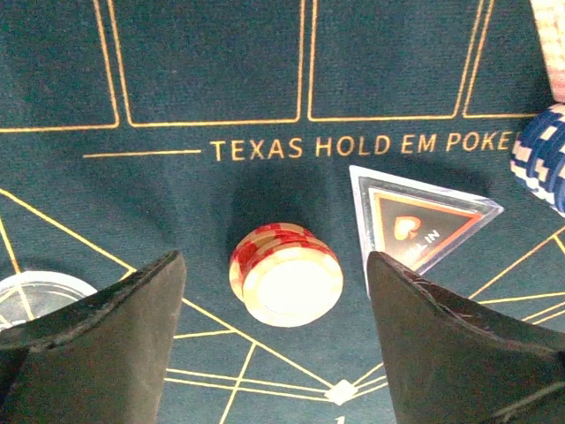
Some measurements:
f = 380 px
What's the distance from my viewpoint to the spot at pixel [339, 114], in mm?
142 millimetres.
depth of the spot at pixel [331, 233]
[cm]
16.7 centimetres.
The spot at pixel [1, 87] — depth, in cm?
11.8 centimetres.
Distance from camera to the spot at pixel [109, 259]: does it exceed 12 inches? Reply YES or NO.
NO.
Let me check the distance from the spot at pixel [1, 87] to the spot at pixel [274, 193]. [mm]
98 millimetres.
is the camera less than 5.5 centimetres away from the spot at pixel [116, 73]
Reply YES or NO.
NO.
